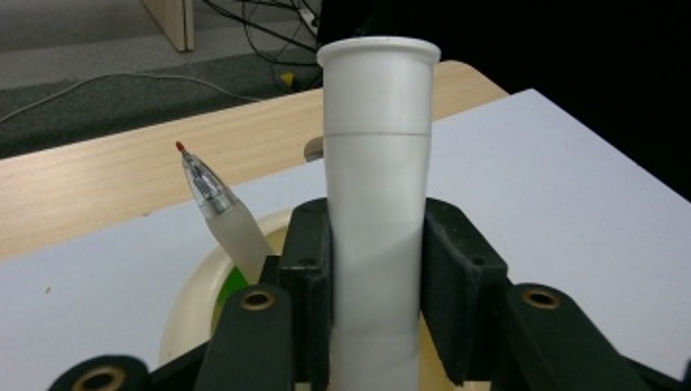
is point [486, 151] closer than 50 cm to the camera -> yes
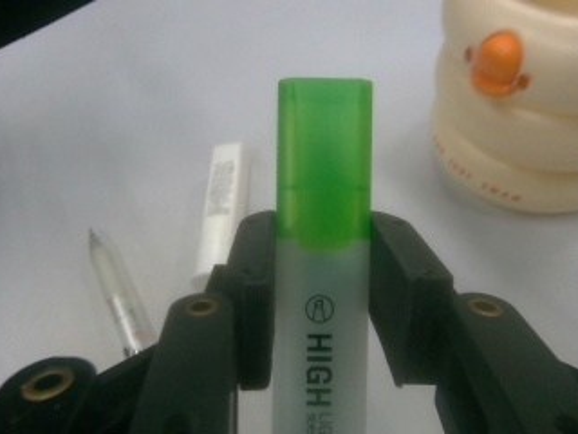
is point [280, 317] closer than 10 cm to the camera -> yes
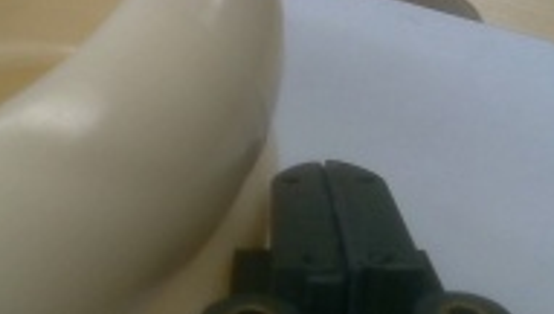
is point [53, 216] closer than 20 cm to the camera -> yes
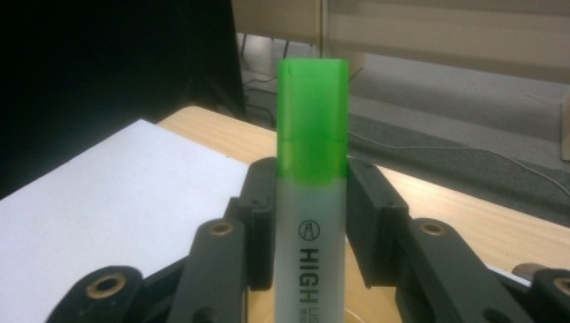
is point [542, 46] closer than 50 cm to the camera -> no
